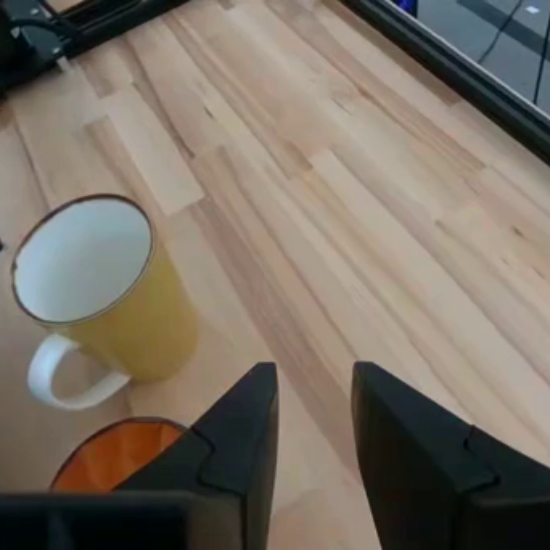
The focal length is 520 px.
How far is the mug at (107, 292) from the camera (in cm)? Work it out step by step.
Physical span ≈ 8.5 cm
Opposite edges: (36, 320), (173, 268)
Apparent span = √((173 - 36)² + (320 - 268)²) = 147 px
Distance = focal length × physical span / apparent span = 520 × 8.5 / 147 = 30.1 cm
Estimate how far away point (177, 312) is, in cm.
35.1
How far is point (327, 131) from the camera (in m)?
0.501
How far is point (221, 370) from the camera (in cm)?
38.9
